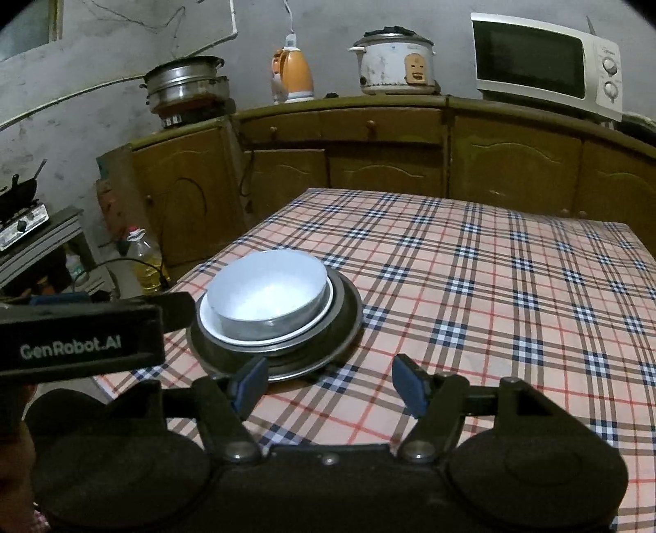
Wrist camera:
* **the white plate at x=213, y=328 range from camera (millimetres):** 297
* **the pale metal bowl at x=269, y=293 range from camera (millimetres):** 349
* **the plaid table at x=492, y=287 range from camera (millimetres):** 392
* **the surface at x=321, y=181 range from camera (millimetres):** 974
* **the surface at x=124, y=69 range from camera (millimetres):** 1323
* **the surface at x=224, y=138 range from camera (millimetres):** 1016
